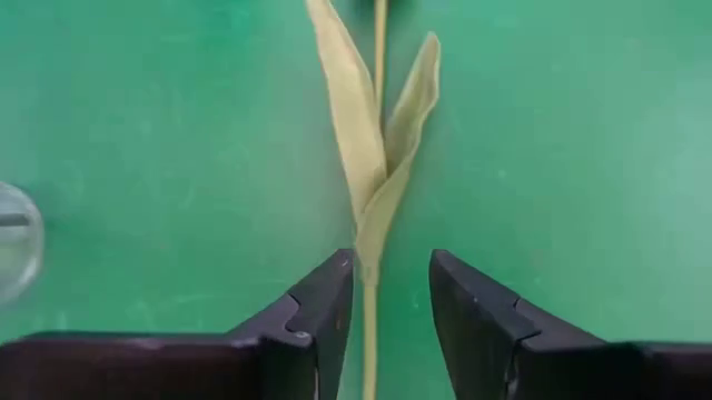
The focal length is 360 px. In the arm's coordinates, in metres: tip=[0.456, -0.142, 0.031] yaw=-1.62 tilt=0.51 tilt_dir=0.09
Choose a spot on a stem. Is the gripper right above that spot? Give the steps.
Stem: at (367, 345)
Going straight down, the gripper lands at: (392, 265)
Offset right in the picture ≈ -0.010 m
Offset up in the picture ≈ -0.032 m
Picture right, in the arm's axes = (cos(yaw), sin(yaw)) = (cos(-1.62), sin(-1.62)) = (-0.049, -0.999)
Picture up, in the arm's axes = (-sin(yaw), cos(yaw)) = (0.999, -0.049)
Move = offset right · picture right + offset up · picture up = -0.010 · (-0.049, -0.999) + (-0.032) · (0.999, -0.049) = (-0.031, 0.012) m
Goal = tip + move = (0.456, -0.142) + (-0.031, 0.012) = (0.425, -0.130) m
Length of the move = √((-0.031)² + 0.012²) = 0.033 m
Lined up (within 0.02 m)? 0.033 ≥ 0.02, so no
